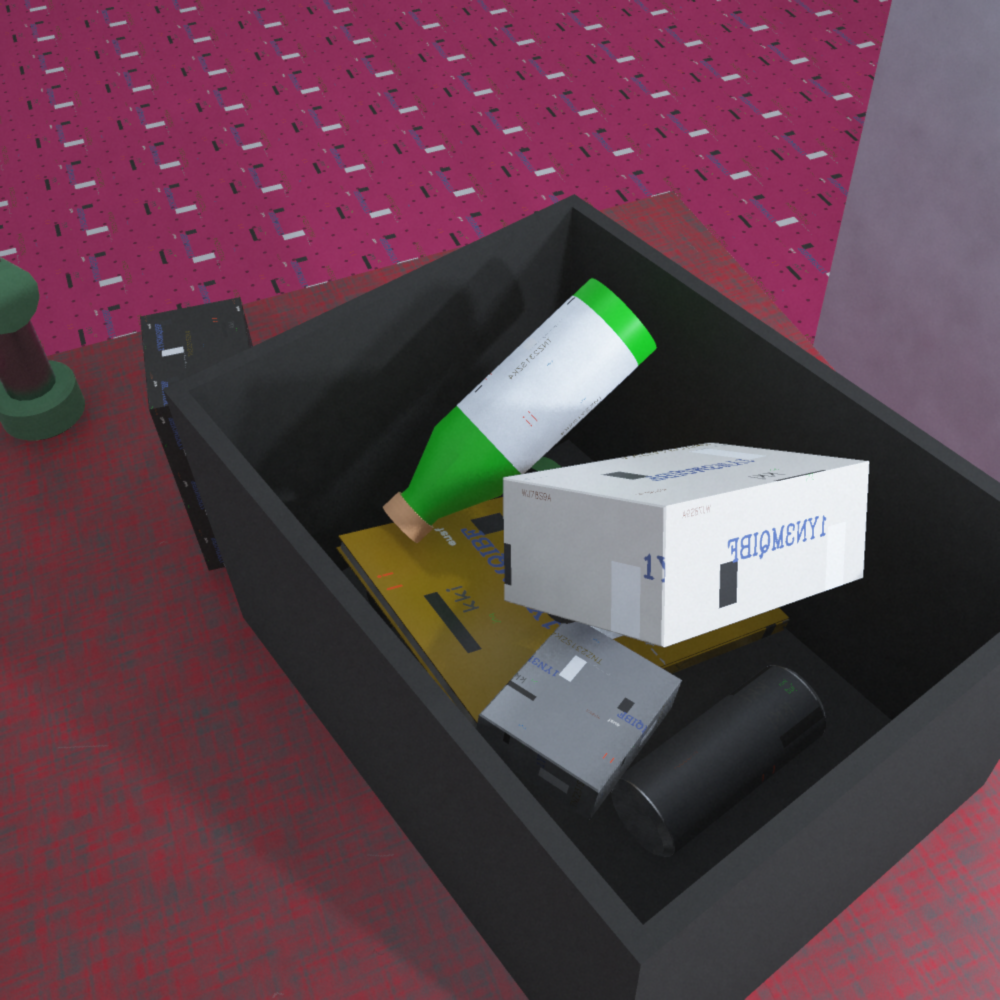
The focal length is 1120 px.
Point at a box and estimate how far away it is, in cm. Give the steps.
Location: (578, 715)
Edges: (520, 669), (637, 754)
Size in the image = √((637 - 520)² + (754 - 669)²) = 145 px
Real size ≈ 7.1 cm
Depth = focal length × real size / size in the image = 1120 × 7.1 / 145 = 54.8 cm
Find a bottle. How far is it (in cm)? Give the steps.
Location: (523, 407)
Edges: (398, 526), (628, 308)
Size in the image = √((628 - 398)² + (526 - 308)²) = 317 px
Real size ≈ 18.2 cm
Depth = focal length × real size / size in the image = 1120 × 18.2 / 317 = 64.3 cm
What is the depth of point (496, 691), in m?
0.596
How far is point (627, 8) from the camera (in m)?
2.828
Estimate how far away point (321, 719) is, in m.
0.730
